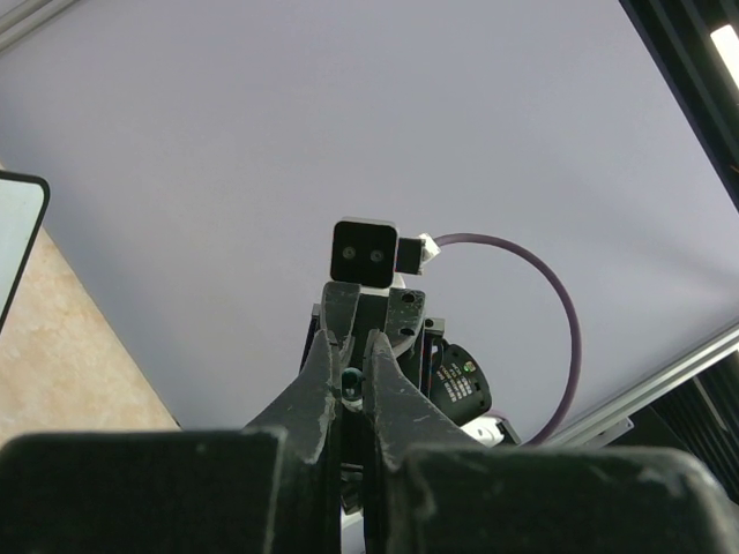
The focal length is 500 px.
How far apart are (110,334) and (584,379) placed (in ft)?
2.471

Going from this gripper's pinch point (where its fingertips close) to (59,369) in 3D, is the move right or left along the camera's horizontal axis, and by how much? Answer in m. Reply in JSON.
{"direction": "left", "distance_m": 0.359}

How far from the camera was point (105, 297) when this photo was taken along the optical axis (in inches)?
31.08

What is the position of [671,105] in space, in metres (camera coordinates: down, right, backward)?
(-0.272, 0.478, -0.798)

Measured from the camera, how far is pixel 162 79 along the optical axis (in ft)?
2.515

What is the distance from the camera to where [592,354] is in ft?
2.735

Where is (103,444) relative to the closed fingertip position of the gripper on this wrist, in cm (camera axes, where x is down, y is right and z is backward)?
(-0.8, -1.4, 11.5)

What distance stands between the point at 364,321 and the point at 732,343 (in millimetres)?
823

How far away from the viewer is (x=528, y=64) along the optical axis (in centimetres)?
78.5

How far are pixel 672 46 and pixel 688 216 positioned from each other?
5.801 feet

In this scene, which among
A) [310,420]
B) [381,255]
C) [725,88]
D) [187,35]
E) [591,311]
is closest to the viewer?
[310,420]

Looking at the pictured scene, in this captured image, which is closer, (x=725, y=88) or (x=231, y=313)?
(x=231, y=313)

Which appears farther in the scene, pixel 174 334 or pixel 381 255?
pixel 174 334

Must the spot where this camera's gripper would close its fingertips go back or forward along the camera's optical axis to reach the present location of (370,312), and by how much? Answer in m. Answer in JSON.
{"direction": "forward", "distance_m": 0.129}

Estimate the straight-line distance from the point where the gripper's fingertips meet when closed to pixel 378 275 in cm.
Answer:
17.8

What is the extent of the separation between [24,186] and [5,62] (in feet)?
1.974

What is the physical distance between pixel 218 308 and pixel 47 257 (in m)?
0.251

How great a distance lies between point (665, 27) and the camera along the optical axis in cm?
209.4

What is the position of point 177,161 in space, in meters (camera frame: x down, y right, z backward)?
(-0.184, -0.306, -0.779)

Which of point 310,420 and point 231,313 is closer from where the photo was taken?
point 310,420

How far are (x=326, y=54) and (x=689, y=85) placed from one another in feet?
6.823

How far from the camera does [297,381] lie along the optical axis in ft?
0.339

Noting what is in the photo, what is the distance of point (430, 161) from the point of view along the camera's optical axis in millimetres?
795

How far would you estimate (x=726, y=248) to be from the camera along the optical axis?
2.704 ft

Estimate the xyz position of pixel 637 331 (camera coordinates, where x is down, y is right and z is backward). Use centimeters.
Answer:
(9.1, 44.2, -83.3)

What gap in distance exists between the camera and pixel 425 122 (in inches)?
31.06

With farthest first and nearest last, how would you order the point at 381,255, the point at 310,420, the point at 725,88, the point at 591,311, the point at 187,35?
the point at 725,88 > the point at 591,311 > the point at 187,35 > the point at 381,255 > the point at 310,420
